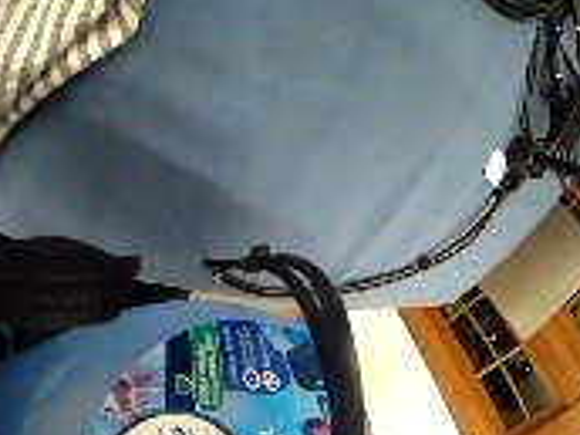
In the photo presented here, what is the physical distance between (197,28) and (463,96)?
0.159 meters

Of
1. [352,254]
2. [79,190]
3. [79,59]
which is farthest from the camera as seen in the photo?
[352,254]

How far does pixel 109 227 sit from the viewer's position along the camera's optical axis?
141mm

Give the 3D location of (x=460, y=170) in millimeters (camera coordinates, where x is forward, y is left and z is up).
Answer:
(178, -133, 40)

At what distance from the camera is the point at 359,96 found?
5.12 inches

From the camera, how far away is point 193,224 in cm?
15.5

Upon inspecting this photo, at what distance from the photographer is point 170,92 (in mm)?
109

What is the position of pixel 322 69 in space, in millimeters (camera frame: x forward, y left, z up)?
(118, -16, 74)

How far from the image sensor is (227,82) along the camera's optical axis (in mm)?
113

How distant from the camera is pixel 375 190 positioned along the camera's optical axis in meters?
0.171

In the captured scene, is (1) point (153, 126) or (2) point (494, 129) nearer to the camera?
(1) point (153, 126)

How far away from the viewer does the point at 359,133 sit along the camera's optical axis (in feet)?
0.472

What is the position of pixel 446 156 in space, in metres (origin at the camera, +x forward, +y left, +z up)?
(0.167, -0.113, 0.046)

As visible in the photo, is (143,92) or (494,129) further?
(494,129)

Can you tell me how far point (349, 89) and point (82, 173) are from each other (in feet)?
0.506

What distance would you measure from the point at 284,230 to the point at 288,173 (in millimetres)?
43

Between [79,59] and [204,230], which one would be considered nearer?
[79,59]

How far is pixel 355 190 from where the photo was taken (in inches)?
6.60

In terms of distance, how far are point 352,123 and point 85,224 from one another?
0.577 ft

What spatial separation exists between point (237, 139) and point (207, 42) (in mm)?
51

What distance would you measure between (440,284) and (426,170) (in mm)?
192

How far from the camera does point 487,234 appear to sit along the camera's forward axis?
0.829ft

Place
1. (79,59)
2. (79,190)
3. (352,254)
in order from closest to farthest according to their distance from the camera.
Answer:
(79,59) < (79,190) < (352,254)
